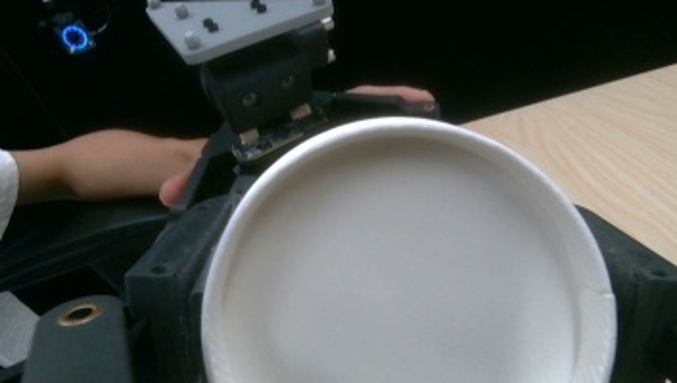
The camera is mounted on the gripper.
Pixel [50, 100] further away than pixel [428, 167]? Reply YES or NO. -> YES
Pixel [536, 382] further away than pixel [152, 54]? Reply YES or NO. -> NO
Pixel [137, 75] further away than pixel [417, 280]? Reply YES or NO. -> YES
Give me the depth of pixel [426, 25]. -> around 94.9cm
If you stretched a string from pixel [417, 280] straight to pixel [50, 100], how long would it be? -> around 127.4cm
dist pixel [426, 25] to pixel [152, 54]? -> around 68.8cm
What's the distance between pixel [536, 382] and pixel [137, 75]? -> around 122.2cm
